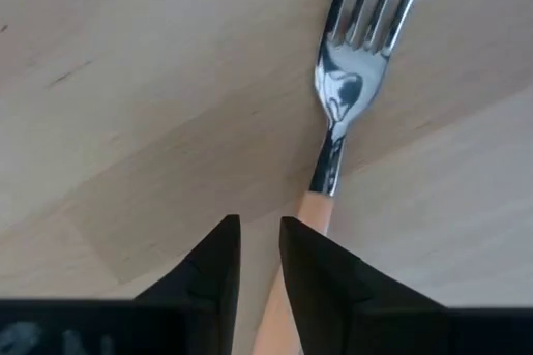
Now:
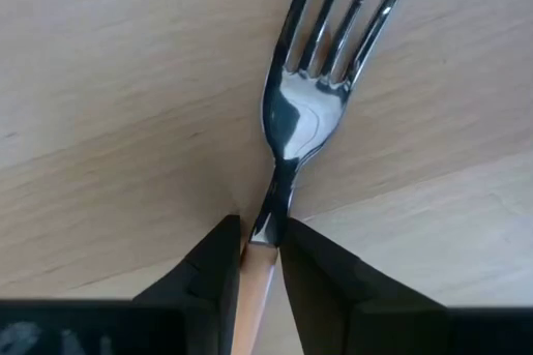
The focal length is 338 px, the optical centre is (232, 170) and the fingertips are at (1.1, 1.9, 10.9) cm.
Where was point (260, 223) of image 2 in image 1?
[316, 176]
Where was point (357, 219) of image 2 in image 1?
[406, 162]
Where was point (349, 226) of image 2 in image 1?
[400, 168]
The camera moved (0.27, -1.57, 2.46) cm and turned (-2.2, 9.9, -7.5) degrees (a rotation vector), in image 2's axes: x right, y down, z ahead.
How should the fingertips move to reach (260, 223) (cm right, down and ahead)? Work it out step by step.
In image 1: (316, 176)
Lens distortion: small
Corrected for the turn = (316, 176) rotated by (2.2, -9.9, 7.5) degrees = (255, 170)
Shift in y = 170 - 223 = -53 px
Pixels from centre = 170 - 170 = 0 px
Depth = (focal length × move down - pixels from centre × move ahead) / shift = (338 × (-1.57) - 0 × 2.46) / (-53) = (-530.66 - 0) / (-53) = -530.66 / (-53) = 10.0 cm
Right of the camera = (x - centre x) × depth / focal length = (260 - 232) × 10.0 / 338 = 0.8 cm
Down from the camera = (y - centre y) × depth / focal length = (223 - 170) × 10.0 / 338 = 1.6 cm
Offset = (right, down, depth) - fingertips = (0.8, 1.6, 10.0) - (1.1, 1.9, 10.9) = (-0.3, -0.3, -0.9) cm
Is that point where the fingertips would close? yes
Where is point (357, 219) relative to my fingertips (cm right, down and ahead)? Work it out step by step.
In image 1: (406, 162)
Lens distortion: small
Corrected for the turn = (406, 162) rotated by (2.2, -9.9, 7.5) degrees = (338, 168)
Shift in y = 168 - 219 = -51 px
Pixels from centre = 168 - 170 = -2 px
Depth = (focal length × move down - pixels from centre × move ahead) / shift = (338 × (-1.57) - (-2) × 2.46) / (-51) = (-530.66 - (-4.92)) / (-51) = -525.74 / (-51) = 10.3 cm
Right of the camera = (x - centre x) × depth / focal length = (357 - 232) × 10.3 / 338 = 3.8 cm
Down from the camera = (y - centre y) × depth / focal length = (219 - 170) × 10.3 / 338 = 1.5 cm
Offset = (right, down, depth) - fingertips = (3.8, 1.5, 10.3) - (1.1, 1.9, 10.9) = (2.7, -0.4, -0.6) cm
Is that point where the fingertips would close? maybe
